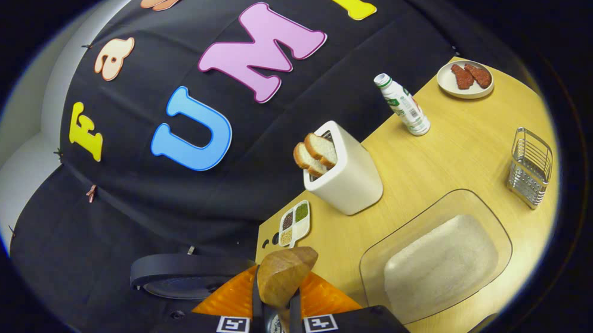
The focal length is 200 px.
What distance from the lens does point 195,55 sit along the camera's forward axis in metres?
0.473

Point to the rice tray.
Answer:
(437,256)

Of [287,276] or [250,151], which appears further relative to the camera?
[250,151]

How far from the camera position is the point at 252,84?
0.559m

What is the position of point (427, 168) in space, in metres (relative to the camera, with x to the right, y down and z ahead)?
(0.303, -0.001, 0.368)

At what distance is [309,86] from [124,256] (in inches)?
54.63

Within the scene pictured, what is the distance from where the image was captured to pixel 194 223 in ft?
2.580

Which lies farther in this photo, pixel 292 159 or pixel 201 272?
pixel 292 159

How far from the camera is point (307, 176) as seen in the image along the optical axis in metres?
0.447

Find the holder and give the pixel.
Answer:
(531,166)

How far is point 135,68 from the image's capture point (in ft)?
1.426

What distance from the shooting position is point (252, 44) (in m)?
0.488

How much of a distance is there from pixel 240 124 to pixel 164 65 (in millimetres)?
394

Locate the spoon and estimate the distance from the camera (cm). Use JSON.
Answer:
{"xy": [281, 276], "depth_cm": 8.4}

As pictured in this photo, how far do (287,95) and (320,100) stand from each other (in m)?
0.112

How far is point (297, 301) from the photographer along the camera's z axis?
7.9cm

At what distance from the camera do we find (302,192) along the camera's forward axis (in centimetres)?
74.1

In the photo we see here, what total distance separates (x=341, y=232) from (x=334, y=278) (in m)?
0.138

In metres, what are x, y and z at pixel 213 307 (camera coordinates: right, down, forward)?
(-0.039, 0.079, 0.064)

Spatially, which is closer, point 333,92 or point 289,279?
point 289,279
